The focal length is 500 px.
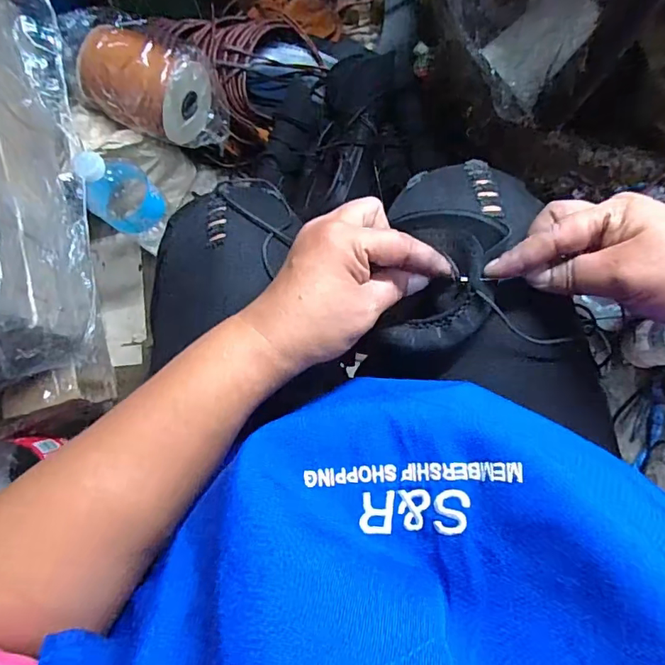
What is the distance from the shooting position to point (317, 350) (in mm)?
277

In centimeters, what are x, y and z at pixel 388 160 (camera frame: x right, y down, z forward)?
(7.7, -23.4, 67.9)

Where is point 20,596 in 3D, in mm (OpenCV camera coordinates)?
(-137, 116, 219)

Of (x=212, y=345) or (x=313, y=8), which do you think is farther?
(x=313, y=8)

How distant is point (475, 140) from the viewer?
536 millimetres

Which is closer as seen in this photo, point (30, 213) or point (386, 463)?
point (386, 463)

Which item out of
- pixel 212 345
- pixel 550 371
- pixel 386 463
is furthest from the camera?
pixel 550 371

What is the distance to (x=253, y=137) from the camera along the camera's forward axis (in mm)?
744

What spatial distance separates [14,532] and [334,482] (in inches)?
5.89

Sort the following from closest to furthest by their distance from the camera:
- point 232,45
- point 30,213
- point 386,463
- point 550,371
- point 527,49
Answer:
point 386,463, point 550,371, point 527,49, point 30,213, point 232,45

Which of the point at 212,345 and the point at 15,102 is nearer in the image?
the point at 212,345

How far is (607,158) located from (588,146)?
21 mm

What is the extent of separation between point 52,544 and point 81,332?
343 millimetres

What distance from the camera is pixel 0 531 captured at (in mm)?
225

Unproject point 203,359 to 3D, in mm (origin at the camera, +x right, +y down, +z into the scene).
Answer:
(-68, 14, 263)

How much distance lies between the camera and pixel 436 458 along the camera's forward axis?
0.630 feet

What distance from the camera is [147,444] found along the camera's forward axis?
0.240m

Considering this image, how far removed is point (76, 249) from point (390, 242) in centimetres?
40.0

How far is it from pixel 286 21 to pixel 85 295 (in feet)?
1.655

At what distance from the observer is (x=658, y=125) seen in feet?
1.549

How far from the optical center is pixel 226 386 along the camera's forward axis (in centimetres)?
25.7

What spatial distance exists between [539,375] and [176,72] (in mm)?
545

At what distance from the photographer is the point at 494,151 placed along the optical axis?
53.3 centimetres
